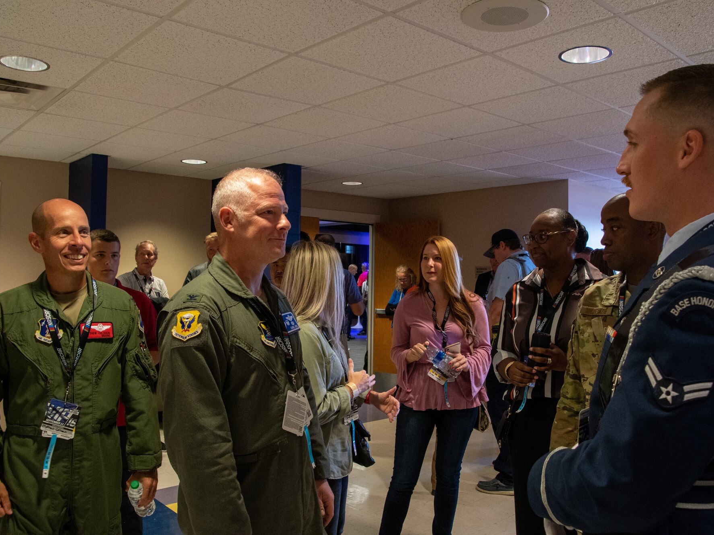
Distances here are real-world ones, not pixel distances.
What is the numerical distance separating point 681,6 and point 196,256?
5.88m

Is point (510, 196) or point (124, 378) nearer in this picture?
point (124, 378)

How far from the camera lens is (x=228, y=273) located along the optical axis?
5.03 feet

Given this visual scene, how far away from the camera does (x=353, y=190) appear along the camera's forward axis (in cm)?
799

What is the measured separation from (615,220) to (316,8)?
4.90 ft

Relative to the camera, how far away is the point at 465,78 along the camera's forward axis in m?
3.21

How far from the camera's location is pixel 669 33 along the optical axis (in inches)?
101

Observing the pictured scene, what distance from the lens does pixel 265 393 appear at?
57.5 inches

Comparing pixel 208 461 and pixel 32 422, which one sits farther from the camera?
pixel 32 422

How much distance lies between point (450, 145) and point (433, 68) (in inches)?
77.2

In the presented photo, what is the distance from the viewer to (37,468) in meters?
1.80

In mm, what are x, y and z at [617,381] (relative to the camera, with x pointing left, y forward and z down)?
(-411, 868, 180)

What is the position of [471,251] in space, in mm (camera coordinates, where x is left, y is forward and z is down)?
(-1584, 7638, -228)

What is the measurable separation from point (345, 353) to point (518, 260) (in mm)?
2795

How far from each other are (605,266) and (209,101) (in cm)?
315

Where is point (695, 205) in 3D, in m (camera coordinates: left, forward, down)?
(-0.55, 0.89, -0.10)

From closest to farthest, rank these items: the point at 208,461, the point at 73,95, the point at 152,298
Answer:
the point at 208,461 → the point at 73,95 → the point at 152,298

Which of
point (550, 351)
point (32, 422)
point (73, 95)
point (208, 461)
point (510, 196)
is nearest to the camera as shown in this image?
point (208, 461)

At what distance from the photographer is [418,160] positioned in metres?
5.69

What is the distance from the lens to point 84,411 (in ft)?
6.14

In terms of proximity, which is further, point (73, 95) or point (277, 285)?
point (73, 95)

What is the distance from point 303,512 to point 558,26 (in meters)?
2.27

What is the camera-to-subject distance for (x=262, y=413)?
57.1 inches
